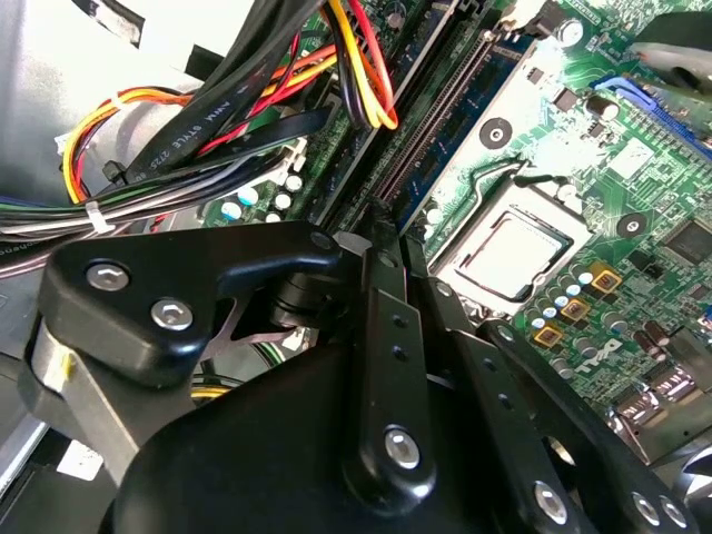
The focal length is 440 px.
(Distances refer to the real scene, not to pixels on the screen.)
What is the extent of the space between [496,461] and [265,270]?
0.190 ft

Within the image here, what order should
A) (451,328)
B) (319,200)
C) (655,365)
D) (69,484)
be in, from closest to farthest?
(451,328)
(319,200)
(69,484)
(655,365)

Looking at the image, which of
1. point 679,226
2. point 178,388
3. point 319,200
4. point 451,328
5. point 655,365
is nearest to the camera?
point 178,388

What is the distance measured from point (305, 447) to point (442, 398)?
0.113 ft

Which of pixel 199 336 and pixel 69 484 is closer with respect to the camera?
pixel 199 336

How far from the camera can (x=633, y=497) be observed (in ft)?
0.25

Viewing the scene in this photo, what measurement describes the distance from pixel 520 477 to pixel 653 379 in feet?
0.70

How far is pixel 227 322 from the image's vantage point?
0.10m

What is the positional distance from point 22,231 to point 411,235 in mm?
114

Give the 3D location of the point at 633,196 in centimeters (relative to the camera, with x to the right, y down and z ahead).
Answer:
(11.2, -2.8, 17.6)

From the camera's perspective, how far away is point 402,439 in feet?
0.21

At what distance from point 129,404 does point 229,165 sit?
0.07m

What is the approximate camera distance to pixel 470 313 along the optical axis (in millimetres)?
203

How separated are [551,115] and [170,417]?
15.5cm

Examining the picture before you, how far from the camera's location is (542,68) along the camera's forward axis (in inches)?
5.88

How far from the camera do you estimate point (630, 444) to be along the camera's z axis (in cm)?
23.8

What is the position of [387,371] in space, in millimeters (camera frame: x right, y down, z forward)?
(6, 19, 78)

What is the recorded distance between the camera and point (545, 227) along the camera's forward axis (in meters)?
0.18

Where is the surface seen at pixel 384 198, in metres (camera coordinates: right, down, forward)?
(0.012, -0.025, 0.169)

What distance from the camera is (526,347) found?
116 mm

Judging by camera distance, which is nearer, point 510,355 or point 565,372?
point 510,355

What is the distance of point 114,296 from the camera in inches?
2.69

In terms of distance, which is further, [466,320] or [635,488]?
[466,320]
